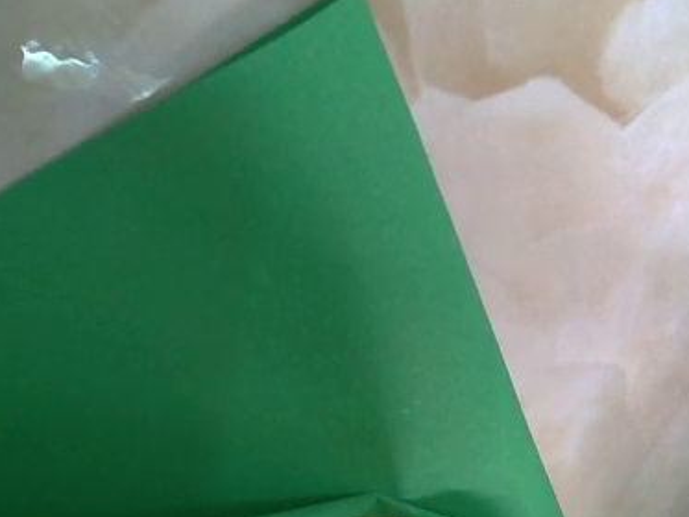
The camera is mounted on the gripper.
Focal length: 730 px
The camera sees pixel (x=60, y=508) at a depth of 2.5 inches.
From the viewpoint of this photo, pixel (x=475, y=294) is 3.3 inches away.
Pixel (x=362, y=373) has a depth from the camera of 3.0 inches.
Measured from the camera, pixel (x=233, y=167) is 2.5 inches away.
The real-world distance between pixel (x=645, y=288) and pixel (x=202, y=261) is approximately 2.8 inches.
